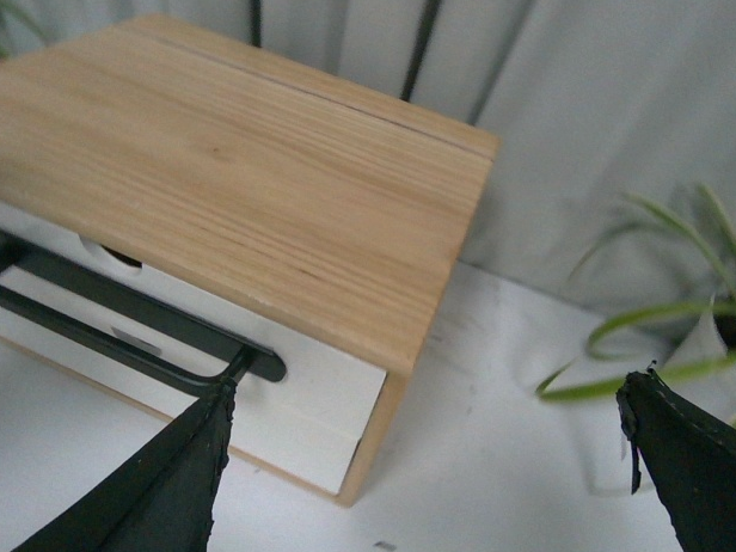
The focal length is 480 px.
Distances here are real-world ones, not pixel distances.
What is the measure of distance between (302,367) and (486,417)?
0.888 ft

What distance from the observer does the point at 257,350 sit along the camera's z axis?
24.8 centimetres

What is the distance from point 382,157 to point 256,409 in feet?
0.616

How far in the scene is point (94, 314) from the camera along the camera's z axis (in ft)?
0.950

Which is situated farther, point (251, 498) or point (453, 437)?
point (453, 437)

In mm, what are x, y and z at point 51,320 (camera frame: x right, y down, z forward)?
(-165, 23, 247)

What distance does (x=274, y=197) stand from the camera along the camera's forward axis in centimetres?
27.3

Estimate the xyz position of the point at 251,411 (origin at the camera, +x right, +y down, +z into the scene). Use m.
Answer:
(-0.075, 0.088, 0.306)

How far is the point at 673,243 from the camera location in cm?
44.6

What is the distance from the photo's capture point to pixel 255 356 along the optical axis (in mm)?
251

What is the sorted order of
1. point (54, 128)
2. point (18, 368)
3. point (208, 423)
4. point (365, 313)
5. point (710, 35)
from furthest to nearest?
point (18, 368), point (710, 35), point (54, 128), point (365, 313), point (208, 423)

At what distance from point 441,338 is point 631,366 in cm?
22.9

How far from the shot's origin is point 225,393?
3.79 inches

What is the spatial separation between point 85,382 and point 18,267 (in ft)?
0.529

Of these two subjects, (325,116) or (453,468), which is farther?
(453,468)

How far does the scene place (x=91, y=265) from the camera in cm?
25.7

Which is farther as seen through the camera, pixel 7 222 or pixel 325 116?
pixel 325 116

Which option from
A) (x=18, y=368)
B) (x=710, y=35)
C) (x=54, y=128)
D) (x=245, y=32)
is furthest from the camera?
(x=245, y=32)

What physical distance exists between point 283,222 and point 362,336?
0.268 feet

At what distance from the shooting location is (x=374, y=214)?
0.285 m

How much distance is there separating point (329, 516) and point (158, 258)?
245 mm

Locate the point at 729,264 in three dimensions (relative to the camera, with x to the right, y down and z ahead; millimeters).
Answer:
(329, -10, 428)

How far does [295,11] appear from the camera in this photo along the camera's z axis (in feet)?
1.454
